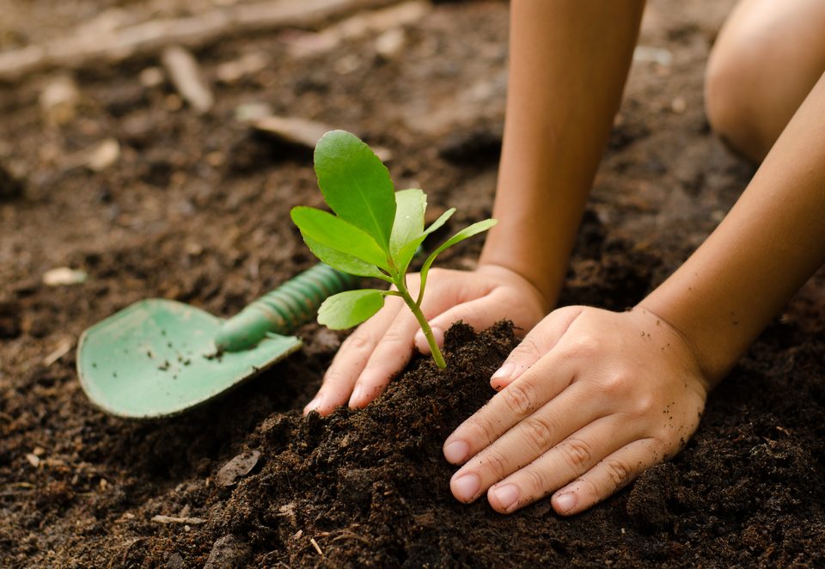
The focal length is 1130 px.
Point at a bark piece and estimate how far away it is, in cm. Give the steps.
Position in the image: (187, 78)
Edges: (168, 47), (208, 111)
Size in pixels = √((208 - 168)² + (111 - 47)²) = 75 px
Actual size ≈ 7.3 cm
Distance = focal length · actual size / size in pixels = 1130 · 7.3 / 75 = 110.0 cm
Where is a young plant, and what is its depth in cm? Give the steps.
Position in the image: (369, 232)
Edges: (332, 131), (438, 366)
Size in pixels = √((438 - 332)² + (366 - 131)²) = 258 px
Actual size ≈ 12.3 cm
Distance = focal length · actual size / size in pixels = 1130 · 12.3 / 258 = 53.9 cm
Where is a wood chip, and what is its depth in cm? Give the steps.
Position in the image: (292, 129)
Edges: (251, 123), (331, 130)
Size in pixels = √((331 - 251)² + (130 - 123)²) = 80 px
Actual size ≈ 6.7 cm
Distance = focal length · actual size / size in pixels = 1130 · 6.7 / 80 = 94.6 cm
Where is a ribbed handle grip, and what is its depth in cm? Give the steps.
Position in the image: (284, 308)
Edges: (216, 345), (345, 273)
Size in pixels = √((345 - 216)² + (345 - 273)²) = 148 px
Actual size ≈ 9.0 cm
Distance = focal length · actual size / size in pixels = 1130 · 9.0 / 148 = 68.7 cm
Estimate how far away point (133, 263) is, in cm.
83.9
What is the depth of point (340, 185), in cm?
53.4
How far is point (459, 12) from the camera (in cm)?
122.4
